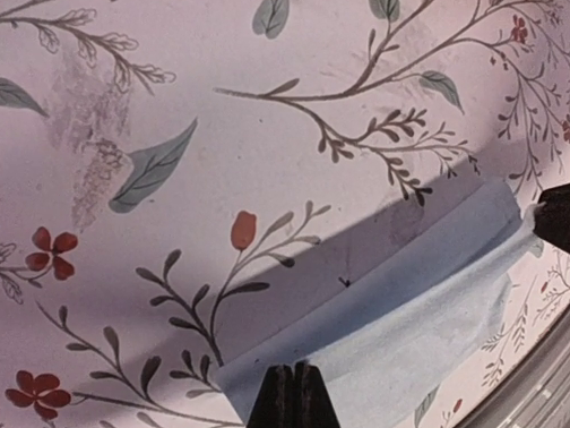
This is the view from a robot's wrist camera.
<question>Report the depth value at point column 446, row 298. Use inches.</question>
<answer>5.8 in</answer>
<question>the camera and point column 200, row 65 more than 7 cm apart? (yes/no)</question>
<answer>yes</answer>
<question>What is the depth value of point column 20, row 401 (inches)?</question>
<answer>3.5 in</answer>
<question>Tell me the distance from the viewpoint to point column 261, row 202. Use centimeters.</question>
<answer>11.1 cm</answer>
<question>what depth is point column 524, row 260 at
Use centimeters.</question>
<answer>17.6 cm</answer>
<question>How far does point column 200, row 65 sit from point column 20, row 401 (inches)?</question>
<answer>4.5 in</answer>
